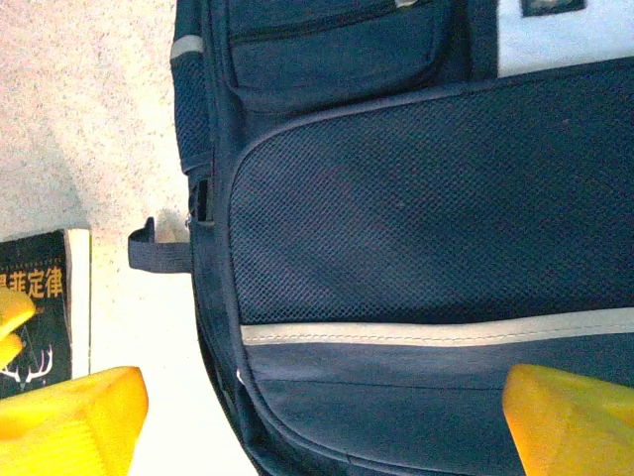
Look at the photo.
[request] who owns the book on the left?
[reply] can't tell from the photo
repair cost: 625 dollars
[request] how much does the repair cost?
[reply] 625 dollars
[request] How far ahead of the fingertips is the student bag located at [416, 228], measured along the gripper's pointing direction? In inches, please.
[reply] 3.4 in
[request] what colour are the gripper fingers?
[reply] yellow-orange
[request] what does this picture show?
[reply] a dark blue fabric bag lies on a pale speckled surface next to a dark book with chinese characters on it, with yellow-orange gripper fingers at the edges.
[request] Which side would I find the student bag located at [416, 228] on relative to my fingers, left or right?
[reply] right
